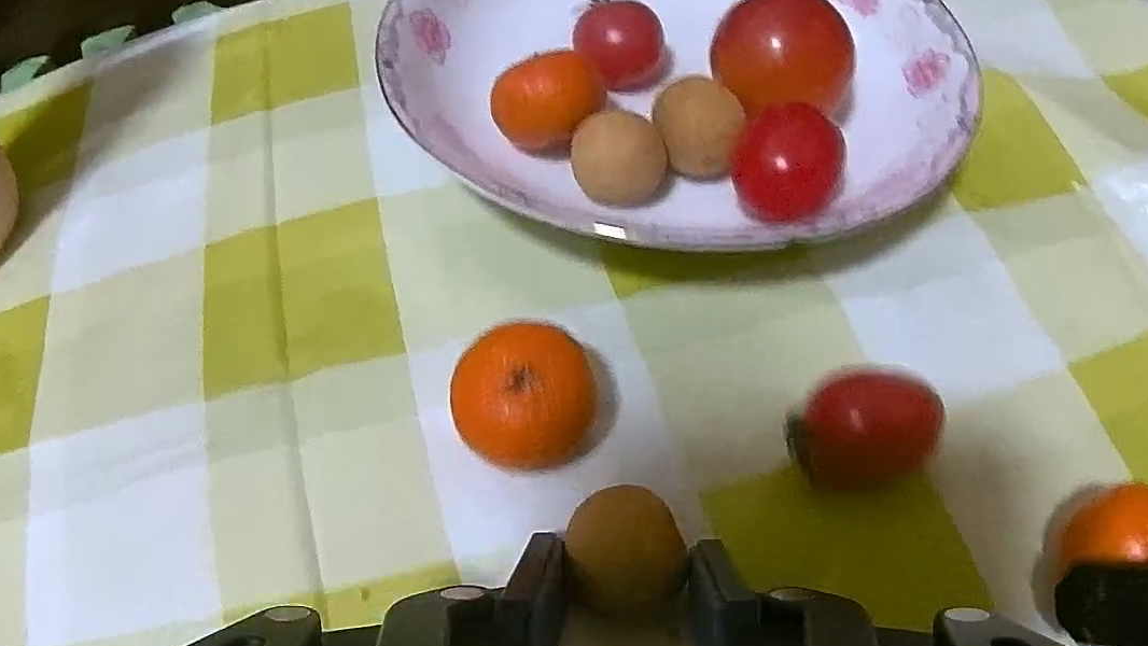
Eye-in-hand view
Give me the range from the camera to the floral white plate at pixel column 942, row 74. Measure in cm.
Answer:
22.8 centimeters
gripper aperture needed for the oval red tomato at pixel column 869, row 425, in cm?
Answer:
3.6 centimeters
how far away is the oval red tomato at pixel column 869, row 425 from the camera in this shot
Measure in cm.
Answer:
17.1 centimeters
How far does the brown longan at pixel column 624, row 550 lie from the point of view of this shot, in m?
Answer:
0.146 meters
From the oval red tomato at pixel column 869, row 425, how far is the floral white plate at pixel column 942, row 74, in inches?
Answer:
5.1 inches
